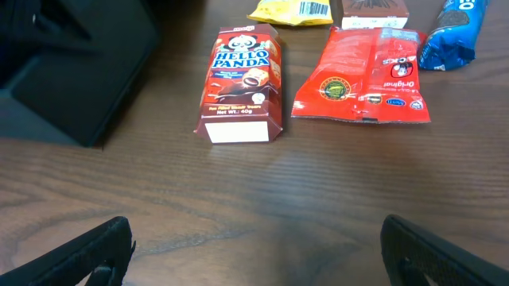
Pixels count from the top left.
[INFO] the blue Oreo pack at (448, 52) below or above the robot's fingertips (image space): above
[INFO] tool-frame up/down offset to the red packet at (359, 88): 2 cm up
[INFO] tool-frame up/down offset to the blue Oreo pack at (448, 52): 5 cm up
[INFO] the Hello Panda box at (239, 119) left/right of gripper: left
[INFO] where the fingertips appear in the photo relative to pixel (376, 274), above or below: above
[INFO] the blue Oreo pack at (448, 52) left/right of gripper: right
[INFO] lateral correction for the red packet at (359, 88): right
